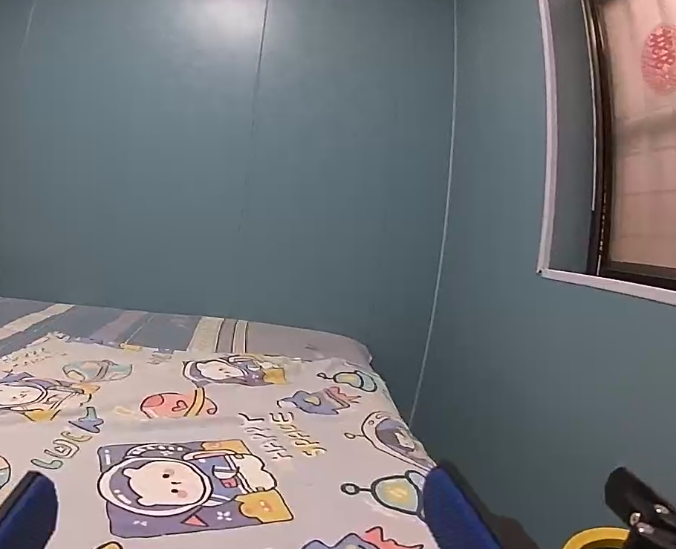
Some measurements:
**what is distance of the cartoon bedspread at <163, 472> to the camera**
600 mm

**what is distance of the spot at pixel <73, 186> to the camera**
1753 mm

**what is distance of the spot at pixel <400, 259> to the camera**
1944 mm

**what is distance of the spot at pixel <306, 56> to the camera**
1847 mm

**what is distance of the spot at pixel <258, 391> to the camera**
1018 mm

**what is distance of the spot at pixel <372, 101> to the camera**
1891 mm

